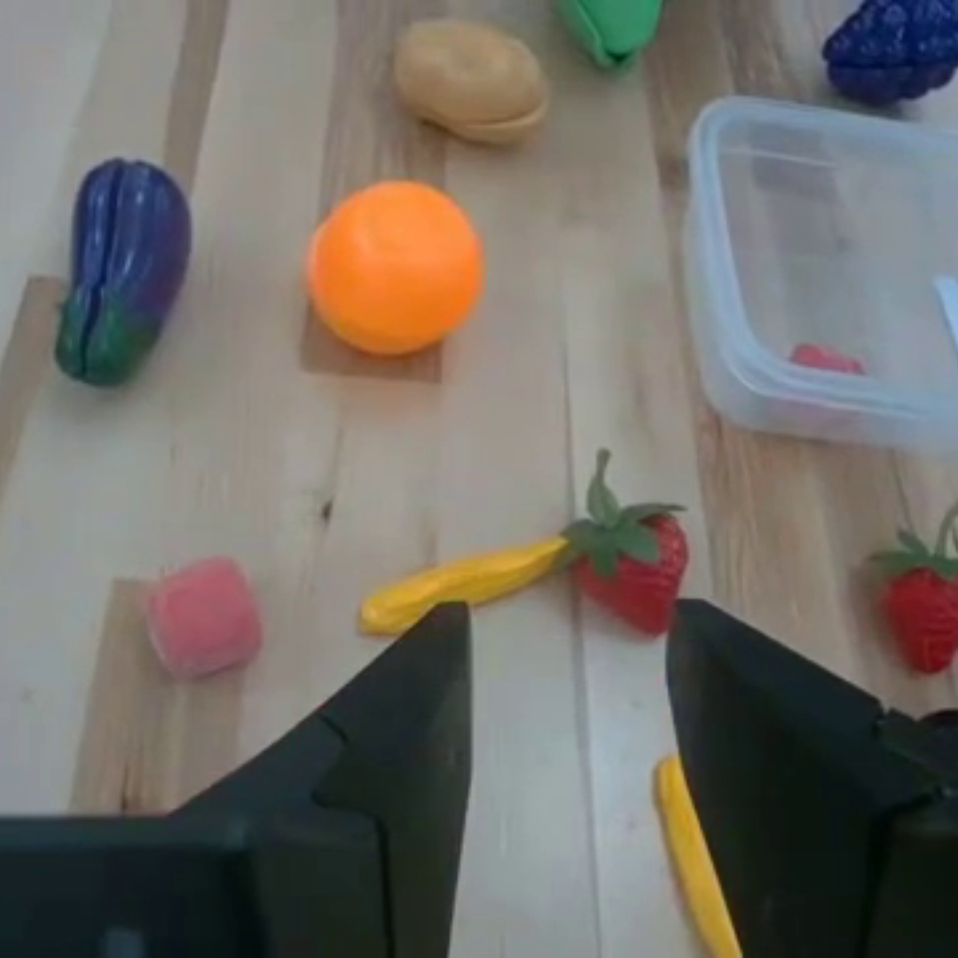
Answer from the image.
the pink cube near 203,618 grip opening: 2.7 cm.
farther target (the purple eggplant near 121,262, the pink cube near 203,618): The purple eggplant.
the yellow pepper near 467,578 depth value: 24.7 cm.
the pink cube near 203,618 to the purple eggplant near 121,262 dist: 11.0 cm.
